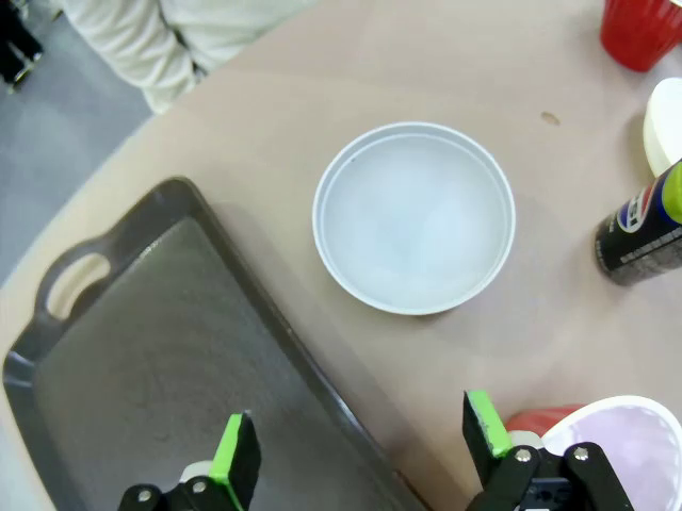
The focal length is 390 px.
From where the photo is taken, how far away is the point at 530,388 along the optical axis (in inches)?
8.50

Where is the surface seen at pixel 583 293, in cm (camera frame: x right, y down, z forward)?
(16.2, 2.1, 22.2)

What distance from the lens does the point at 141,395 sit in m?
0.26

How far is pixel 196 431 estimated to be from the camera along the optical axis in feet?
0.79

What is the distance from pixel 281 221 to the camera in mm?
269

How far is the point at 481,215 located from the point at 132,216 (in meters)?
0.25

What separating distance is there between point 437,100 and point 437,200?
0.08 m

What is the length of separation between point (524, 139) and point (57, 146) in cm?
212.8

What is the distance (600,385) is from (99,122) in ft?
6.60

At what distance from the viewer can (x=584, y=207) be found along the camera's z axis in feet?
0.77

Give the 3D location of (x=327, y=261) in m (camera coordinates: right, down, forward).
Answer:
(-0.007, 0.000, 0.206)

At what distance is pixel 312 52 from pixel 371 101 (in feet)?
0.26

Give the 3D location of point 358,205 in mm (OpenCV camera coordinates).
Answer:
(12, -36, 251)

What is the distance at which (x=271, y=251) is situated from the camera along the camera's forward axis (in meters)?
0.27

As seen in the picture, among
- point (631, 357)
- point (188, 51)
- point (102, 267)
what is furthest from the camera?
point (188, 51)

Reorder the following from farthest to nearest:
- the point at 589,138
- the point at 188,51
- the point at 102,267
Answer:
the point at 188,51
the point at 102,267
the point at 589,138

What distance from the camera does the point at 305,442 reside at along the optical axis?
229 mm

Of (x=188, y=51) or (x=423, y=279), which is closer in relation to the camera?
(x=423, y=279)

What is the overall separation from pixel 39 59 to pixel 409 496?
10.257 ft

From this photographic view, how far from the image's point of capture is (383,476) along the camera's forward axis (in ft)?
0.70

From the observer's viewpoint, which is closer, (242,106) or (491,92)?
(491,92)

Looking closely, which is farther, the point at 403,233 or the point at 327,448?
the point at 403,233

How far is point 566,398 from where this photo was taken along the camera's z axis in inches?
8.25
